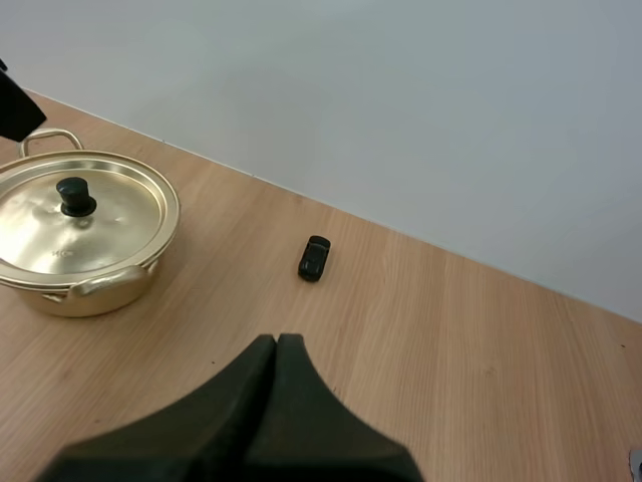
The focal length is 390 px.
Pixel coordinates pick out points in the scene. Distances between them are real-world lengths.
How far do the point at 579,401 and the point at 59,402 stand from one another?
49.3 cm

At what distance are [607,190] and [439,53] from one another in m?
0.236

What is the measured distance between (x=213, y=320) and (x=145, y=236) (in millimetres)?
102

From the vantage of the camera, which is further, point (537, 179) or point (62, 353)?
point (537, 179)

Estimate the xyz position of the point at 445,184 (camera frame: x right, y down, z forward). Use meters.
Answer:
(0.148, -0.073, 0.469)

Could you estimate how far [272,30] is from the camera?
0.409 meters

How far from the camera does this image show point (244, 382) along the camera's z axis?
0.268ft

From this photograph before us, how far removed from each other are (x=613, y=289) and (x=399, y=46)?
1.344 feet

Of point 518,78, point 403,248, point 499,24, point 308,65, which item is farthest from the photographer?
point 403,248

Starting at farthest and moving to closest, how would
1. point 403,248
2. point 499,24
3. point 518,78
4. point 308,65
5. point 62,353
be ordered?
point 403,248
point 308,65
point 518,78
point 499,24
point 62,353

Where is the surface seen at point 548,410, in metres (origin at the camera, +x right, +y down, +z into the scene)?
(0.230, 0.169, 0.394)

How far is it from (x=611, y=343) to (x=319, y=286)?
37.5 centimetres

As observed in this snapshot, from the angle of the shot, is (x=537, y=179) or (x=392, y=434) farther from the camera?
(x=537, y=179)

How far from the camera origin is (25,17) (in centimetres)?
48.5

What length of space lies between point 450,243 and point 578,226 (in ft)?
0.485

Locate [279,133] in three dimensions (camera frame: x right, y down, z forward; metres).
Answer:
(-0.055, -0.141, 0.489)

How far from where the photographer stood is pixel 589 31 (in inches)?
13.13

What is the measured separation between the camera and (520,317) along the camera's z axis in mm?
475

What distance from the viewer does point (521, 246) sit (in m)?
0.496

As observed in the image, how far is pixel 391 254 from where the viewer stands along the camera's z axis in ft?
1.640

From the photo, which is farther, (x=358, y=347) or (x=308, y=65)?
(x=308, y=65)

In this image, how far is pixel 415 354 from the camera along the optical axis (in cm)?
40.4

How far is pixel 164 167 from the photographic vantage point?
51.7 centimetres
